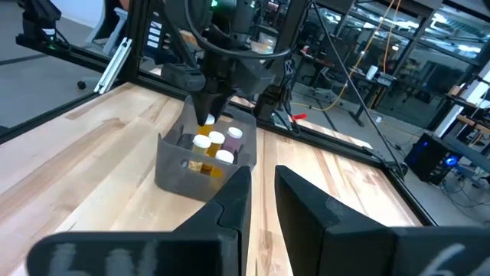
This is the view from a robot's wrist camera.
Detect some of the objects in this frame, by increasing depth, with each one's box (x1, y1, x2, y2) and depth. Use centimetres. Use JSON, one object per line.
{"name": "gray plastic bin", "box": [155, 97, 256, 202], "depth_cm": 34.1}
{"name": "office chair", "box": [77, 0, 127, 90], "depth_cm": 196.8}
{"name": "black computer tower", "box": [405, 133, 462, 185], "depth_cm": 310.3}
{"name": "office chair", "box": [310, 67, 344, 107], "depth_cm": 462.1}

